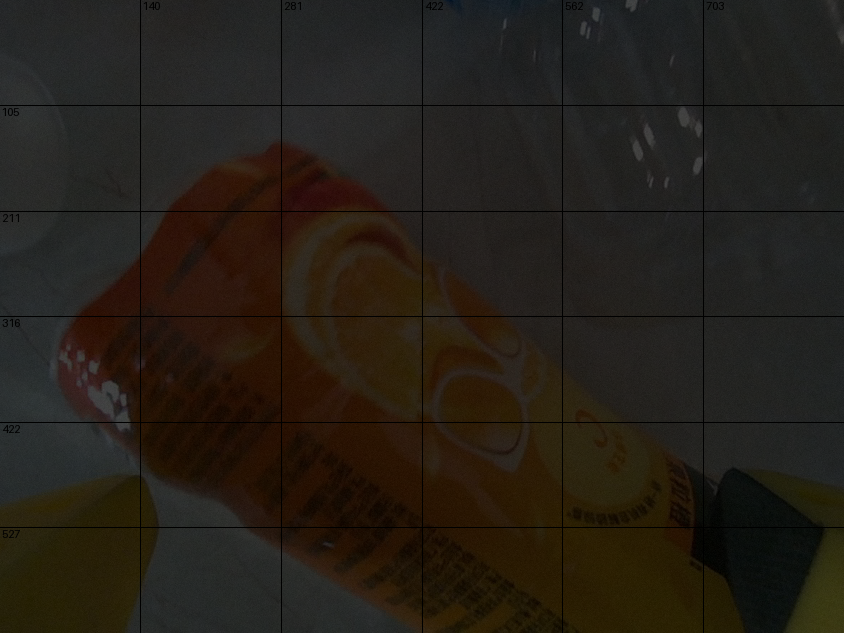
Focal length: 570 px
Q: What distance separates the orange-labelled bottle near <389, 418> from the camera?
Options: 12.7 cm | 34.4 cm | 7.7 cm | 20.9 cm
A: 7.7 cm
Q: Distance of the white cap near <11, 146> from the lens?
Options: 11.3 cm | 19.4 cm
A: 11.3 cm
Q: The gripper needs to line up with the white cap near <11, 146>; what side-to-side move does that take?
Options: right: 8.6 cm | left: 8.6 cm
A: left: 8.6 cm
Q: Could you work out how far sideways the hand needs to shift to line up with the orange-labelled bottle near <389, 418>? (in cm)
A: left: 0.6 cm
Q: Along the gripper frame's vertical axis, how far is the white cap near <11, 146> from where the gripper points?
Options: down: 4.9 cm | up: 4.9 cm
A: up: 4.9 cm
